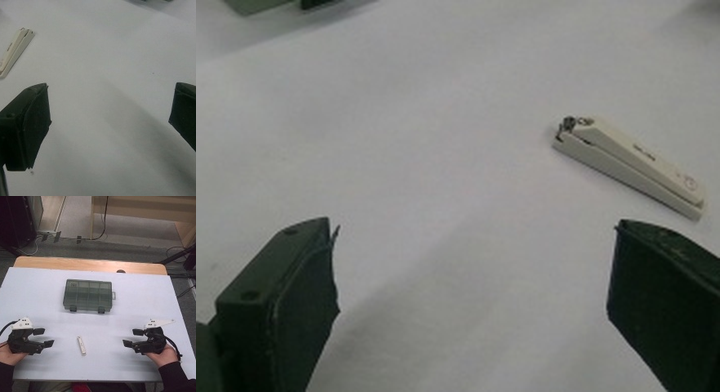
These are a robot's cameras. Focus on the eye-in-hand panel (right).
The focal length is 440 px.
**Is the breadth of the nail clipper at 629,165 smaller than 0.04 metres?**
yes

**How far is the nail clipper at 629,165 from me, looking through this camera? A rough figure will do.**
Depth: 18 centimetres.

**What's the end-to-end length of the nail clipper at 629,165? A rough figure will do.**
It measures roughly 7 centimetres.

